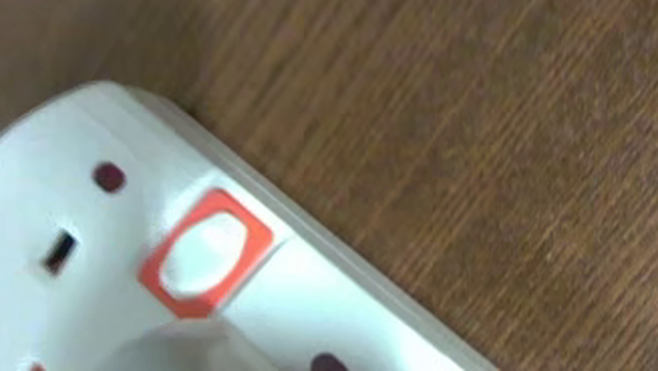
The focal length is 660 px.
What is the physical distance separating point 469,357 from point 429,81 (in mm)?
57

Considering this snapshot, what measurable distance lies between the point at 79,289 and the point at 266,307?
0.124 feet

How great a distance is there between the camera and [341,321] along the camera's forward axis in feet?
0.369

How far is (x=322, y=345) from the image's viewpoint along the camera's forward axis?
0.369ft

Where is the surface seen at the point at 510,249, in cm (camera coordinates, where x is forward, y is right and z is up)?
(12.7, 3.6, -1.3)

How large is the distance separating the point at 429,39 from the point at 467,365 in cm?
6.8

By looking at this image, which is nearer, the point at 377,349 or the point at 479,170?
the point at 377,349

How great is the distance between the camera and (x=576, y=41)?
0.126m

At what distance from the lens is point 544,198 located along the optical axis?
0.412 feet

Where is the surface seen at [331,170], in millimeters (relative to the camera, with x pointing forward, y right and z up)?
(143, 1, 3)

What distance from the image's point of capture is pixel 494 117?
13.1 cm

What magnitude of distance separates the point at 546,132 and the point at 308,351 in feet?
0.206

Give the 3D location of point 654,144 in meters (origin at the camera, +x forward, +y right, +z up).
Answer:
(0.119, 0.063, 0.008)

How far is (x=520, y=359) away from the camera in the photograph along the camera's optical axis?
0.408ft

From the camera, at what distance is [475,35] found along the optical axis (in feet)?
0.440

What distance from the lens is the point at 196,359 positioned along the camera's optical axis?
91mm

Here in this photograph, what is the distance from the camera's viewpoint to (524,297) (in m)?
0.125

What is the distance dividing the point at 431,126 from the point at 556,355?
5.3cm

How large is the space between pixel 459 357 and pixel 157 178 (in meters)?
0.065

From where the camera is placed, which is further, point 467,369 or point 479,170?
point 479,170
